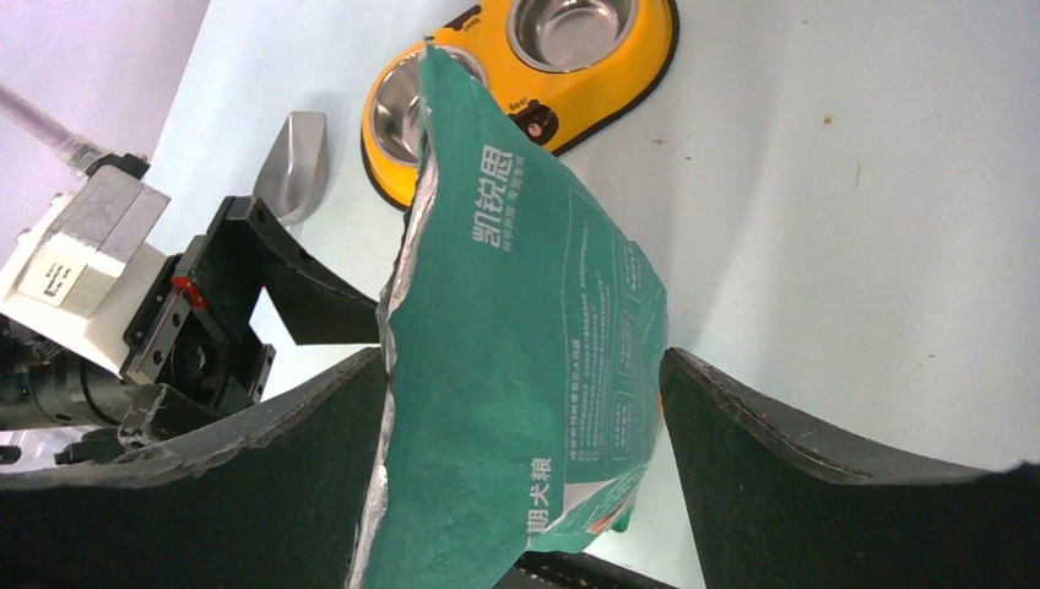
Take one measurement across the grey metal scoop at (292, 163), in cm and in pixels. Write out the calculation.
Physical size ≈ 8.0 cm
Edge pixels: (270, 152), (327, 181)
Apparent size = sqrt((327 - 270)^2 + (181 - 152)^2) = 64 px
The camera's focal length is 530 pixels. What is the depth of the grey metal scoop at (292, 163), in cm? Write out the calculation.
Depth = focal length * physical size / apparent size = 530 * 8.0 / 64 = 66.2 cm
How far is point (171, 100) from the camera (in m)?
0.786
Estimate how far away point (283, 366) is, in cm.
60.2
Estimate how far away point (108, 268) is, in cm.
18.1
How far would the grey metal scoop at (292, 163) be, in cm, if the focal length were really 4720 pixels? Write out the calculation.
Depth = focal length * physical size / apparent size = 4720 * 8.0 / 64 = 590.0 cm
